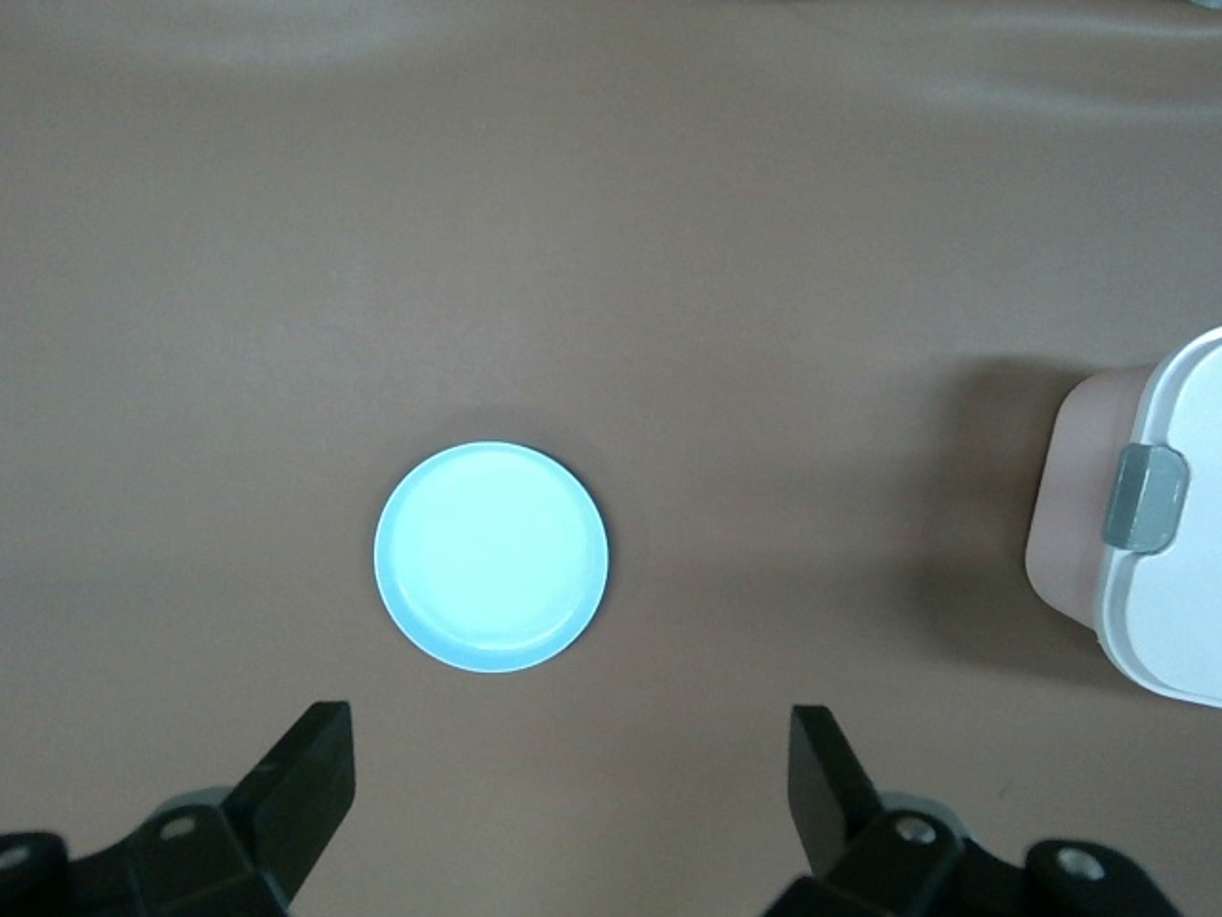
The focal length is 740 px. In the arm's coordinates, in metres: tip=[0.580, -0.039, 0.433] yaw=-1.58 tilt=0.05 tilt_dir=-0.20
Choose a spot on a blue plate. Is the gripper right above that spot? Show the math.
Blue plate: at (489, 543)
Where the gripper would land: (600, 522)
Gap right in the image ~ -0.091 m
Gap up in the image ~ -0.017 m
Image right, in the arm's axes = (cos(yaw), sin(yaw)) = (cos(-1.58), sin(-1.58)) = (-0.009, -1.000)
Image up, in the arm's axes = (-sin(yaw), cos(yaw)) = (1.000, -0.009)
Move = gap right * image right + gap up * image up = -0.091 * (-0.009, -1.000) + (-0.017) * (1.000, -0.009) = (-0.016, 0.091) m
New position = tip + move = (0.580, -0.039) + (-0.016, 0.091) = (0.564, 0.052) m
Distance to move = sqrt((-0.016)**2 + 0.091**2) = 0.092 m
Lined up (within 0.02 m)? 0.092 >= 0.02, so no
